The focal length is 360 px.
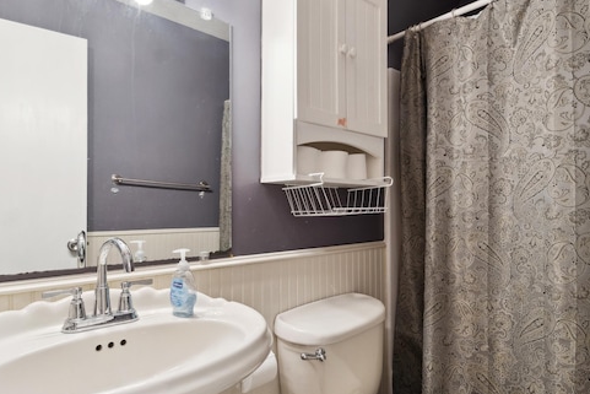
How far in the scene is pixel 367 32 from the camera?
141 cm

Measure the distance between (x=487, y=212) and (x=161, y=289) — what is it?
47.6 inches

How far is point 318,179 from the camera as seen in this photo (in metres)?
1.21

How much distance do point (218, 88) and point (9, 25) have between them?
0.53 m

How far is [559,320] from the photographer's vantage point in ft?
3.86

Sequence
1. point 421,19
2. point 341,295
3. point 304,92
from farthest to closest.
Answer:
point 421,19
point 341,295
point 304,92

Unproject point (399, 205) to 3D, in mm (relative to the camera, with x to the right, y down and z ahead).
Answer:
(506, 45, 1747)

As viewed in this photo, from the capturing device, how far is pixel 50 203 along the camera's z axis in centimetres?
90

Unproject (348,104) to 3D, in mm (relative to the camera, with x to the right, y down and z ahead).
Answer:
(195, -326, 1324)

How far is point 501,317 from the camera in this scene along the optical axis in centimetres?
133

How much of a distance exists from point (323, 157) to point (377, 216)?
0.57 m

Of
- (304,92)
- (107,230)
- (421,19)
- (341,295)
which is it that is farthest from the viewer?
(421,19)

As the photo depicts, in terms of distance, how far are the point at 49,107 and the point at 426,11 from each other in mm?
1870

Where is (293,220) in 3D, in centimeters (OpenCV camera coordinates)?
(0, 9, 138)

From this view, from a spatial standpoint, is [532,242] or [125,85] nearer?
[125,85]

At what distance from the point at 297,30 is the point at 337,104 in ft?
0.89

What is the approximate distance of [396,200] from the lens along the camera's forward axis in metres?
1.74

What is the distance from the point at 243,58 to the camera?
1.27 meters

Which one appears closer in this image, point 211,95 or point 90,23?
point 90,23

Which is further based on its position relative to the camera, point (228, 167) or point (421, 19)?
point (421, 19)

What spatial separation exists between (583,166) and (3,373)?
1656 mm

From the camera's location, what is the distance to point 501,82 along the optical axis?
4.63ft

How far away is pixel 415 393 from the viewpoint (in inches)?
62.5
